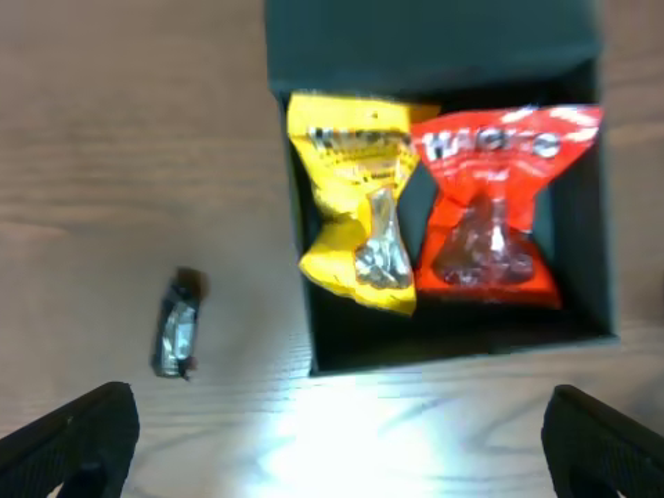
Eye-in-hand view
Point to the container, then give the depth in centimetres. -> <429, 40>, 26.8 centimeters
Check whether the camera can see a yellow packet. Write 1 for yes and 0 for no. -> 1
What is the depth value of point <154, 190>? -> 35.4 centimeters
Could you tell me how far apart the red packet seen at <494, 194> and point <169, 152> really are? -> 24.3 centimeters
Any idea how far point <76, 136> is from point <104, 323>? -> 15.0 centimeters
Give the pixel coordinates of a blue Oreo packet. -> not in the image
